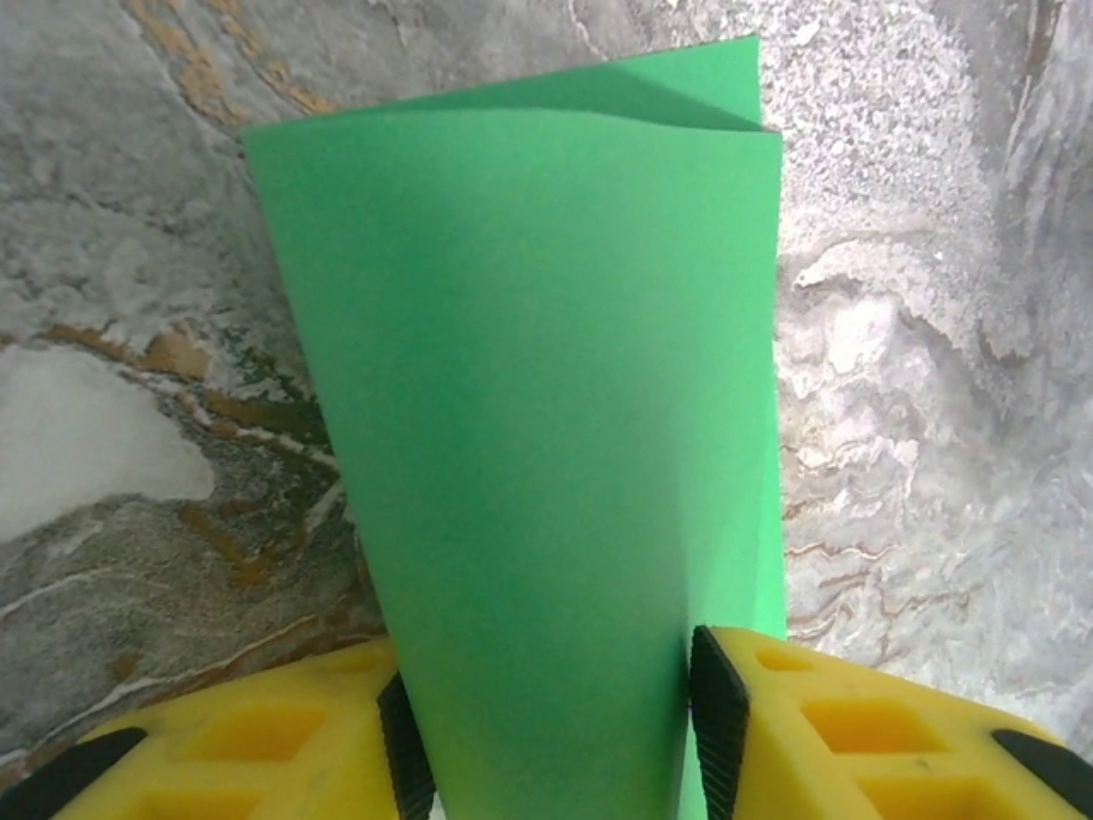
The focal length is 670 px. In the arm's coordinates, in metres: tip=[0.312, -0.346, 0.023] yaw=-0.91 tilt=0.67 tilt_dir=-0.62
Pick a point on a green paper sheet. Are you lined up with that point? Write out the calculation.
Green paper sheet: pixel (530, 263)
Spot straight below the gripper: (564, 663)
Error right in the picture ≈ -0.012 m
Error up in the picture ≈ 0.055 m
Picture right, in the arm's axes = (cos(yaw), sin(yaw)) = (cos(-0.91), sin(-0.91)) = (0.614, -0.790)
Picture up, in the arm's axes = (-sin(yaw), cos(yaw)) = (0.790, 0.614)
Move = error right × picture right + error up × picture up = -0.012 × (0.614, -0.790) + 0.055 × (0.790, 0.614) = (0.036, 0.043) m
Target = tip + move = (0.312, -0.346) + (0.036, 0.043) = (0.348, -0.303) m
Distance to move = √(0.036² + 0.043²) = 0.056 m
Lined up (within 0.02 m)? 0.056 ≥ 0.02, so no
